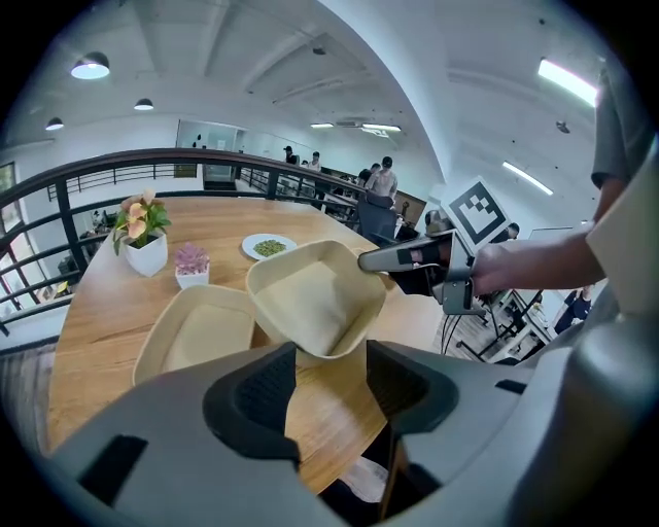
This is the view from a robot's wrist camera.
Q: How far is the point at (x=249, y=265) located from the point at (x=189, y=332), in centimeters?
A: 19.5 cm
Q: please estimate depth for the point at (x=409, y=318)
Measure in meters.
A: 0.352 m
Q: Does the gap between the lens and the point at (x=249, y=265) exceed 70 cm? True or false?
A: False
